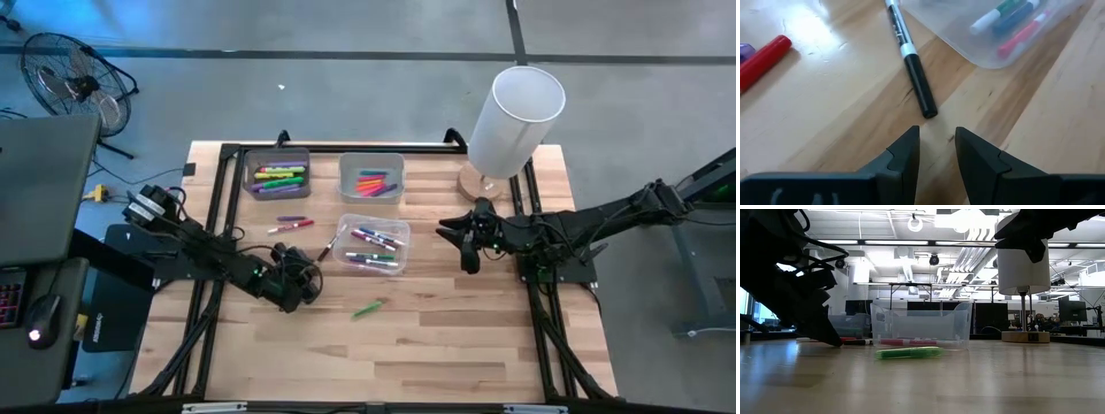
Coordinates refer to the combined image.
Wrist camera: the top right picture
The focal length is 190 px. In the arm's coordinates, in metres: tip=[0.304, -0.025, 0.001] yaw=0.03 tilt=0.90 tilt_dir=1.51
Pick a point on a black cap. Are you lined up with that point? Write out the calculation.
Black cap: pixel (910, 62)
Going straight down, the gripper lands at: (939, 140)
Offset right in the picture ≈ -0.019 m
Offset up in the picture ≈ 0.055 m
Picture right, in the arm's axes = (cos(yaw), sin(yaw)) = (cos(0.03), sin(0.03)) = (1.000, 0.030)
Picture up, in the arm's axes = (-sin(yaw), cos(yaw)) = (-0.030, 1.000)
Move = offset right × picture right + offset up × picture up = -0.019 × (1.000, 0.030) + 0.055 × (-0.030, 1.000) = (-0.021, 0.054) m
Goal = tip + move = (0.304, -0.025) + (-0.021, 0.054) = (0.283, 0.029) m
Length of the move = √((-0.021)² + 0.054²) = 0.058 m
Lined up (within 0.02 m)? 0.058 ≥ 0.02, so no
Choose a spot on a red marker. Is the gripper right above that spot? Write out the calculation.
Red marker: pixel (763, 59)
Going straight down, the gripper lands at: (939, 140)
Offset right in the picture ≈ -0.122 m
Offset up in the picture ≈ 0.054 m
Picture right, in the arm's axes = (cos(yaw), sin(yaw)) = (cos(0.03), sin(0.03)) = (1.000, 0.030)
Picture up, in the arm's axes = (-sin(yaw), cos(yaw)) = (-0.030, 1.000)
Move = offset right × picture right + offset up × picture up = -0.122 × (1.000, 0.030) + 0.054 × (-0.030, 1.000) = (-0.124, 0.050) m
Goal = tip + move = (0.304, -0.025) + (-0.124, 0.050) = (0.180, 0.025) m
Length of the move = √((-0.124)² + 0.050²) = 0.134 m
Lined up (within 0.02 m)? 0.134 ≥ 0.02, so no
